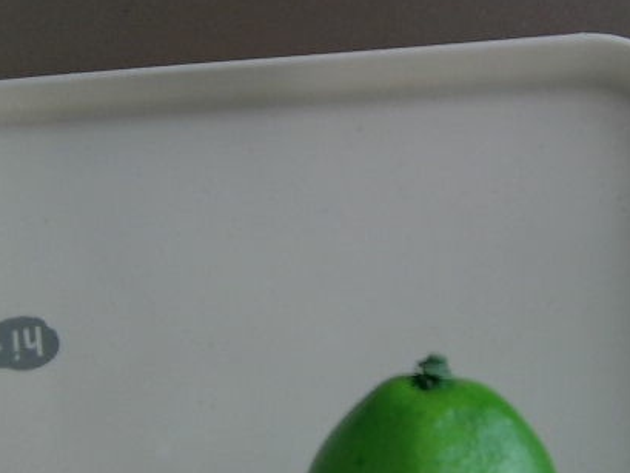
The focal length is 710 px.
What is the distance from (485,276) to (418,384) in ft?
0.238

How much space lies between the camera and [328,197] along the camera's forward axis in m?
0.209

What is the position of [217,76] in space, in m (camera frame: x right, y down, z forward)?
(-0.029, -0.048, 0.216)

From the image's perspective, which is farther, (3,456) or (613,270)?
(3,456)

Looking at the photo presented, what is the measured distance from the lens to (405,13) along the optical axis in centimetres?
21.3

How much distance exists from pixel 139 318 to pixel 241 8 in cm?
10.1

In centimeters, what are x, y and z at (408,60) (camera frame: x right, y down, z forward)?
(2.7, -5.0, 20.2)

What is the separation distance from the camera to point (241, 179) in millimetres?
216

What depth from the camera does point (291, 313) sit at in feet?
0.677

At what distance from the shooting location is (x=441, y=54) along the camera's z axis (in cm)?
20.0

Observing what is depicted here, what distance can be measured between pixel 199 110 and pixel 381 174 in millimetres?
60

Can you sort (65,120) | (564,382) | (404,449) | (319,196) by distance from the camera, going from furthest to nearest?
(65,120) > (319,196) > (564,382) > (404,449)

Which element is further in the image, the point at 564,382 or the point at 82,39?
the point at 82,39

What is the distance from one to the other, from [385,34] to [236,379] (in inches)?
4.38

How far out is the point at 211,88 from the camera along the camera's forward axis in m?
0.218

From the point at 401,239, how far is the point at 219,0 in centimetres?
9.7

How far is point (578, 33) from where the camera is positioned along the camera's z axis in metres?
0.200

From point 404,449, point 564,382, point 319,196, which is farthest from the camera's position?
point 319,196

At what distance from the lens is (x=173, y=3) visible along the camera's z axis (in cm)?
23.2

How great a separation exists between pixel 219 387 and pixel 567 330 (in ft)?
0.326

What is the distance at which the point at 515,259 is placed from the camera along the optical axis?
193 mm

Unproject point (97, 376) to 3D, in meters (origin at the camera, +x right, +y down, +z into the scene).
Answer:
(-0.065, 0.042, 0.218)

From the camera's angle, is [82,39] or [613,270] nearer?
[613,270]
